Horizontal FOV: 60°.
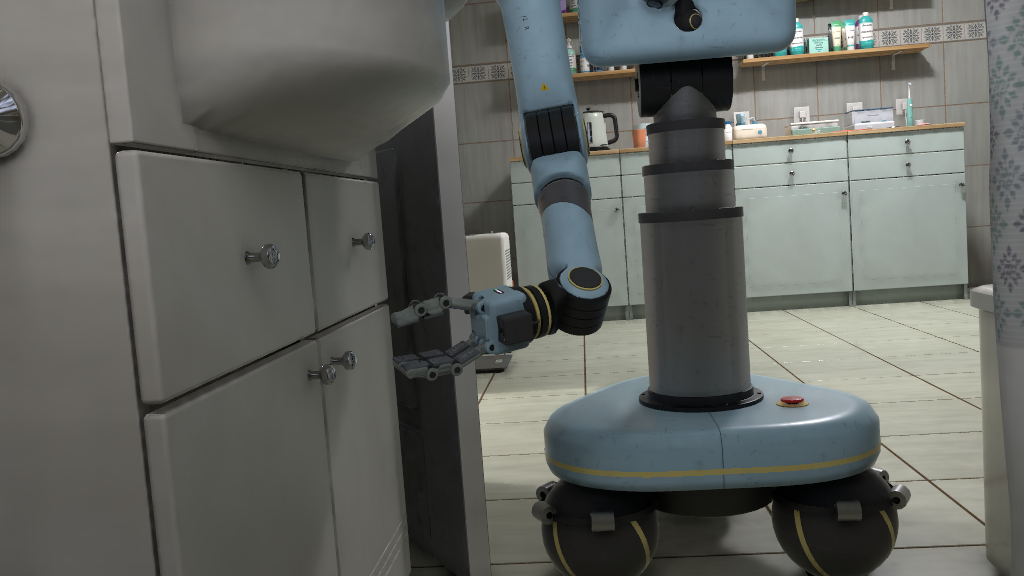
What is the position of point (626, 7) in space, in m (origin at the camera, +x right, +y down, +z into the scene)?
(0.166, -0.407, 1.286)

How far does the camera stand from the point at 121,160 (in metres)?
0.560

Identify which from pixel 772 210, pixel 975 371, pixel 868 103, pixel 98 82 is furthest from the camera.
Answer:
pixel 868 103

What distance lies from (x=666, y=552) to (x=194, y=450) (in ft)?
3.395

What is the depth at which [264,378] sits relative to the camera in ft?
2.464

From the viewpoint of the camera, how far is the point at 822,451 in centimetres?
121.9

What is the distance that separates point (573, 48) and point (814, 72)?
1308 mm

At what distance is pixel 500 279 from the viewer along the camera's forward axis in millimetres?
3677

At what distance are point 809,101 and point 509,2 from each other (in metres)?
3.911

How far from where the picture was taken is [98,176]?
56.1 centimetres

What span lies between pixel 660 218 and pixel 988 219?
4.165 m

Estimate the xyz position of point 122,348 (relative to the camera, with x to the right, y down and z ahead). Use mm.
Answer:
(-251, 39, 570)

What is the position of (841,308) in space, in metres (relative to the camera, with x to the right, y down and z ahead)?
(1.617, 0.101, 4.346)

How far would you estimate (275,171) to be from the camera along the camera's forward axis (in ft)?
2.666

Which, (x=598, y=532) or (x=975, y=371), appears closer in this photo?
(x=598, y=532)

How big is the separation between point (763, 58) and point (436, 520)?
3.831m

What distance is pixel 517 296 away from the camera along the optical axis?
1005 mm

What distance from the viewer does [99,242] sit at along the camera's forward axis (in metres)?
0.565

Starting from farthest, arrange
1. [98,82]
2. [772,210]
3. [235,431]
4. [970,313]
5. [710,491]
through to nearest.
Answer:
[772,210]
[970,313]
[710,491]
[235,431]
[98,82]

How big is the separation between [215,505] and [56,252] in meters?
0.209

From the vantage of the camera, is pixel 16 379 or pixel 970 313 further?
pixel 970 313

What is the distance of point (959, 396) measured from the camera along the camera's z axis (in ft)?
7.847

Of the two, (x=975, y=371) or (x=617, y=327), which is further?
(x=617, y=327)
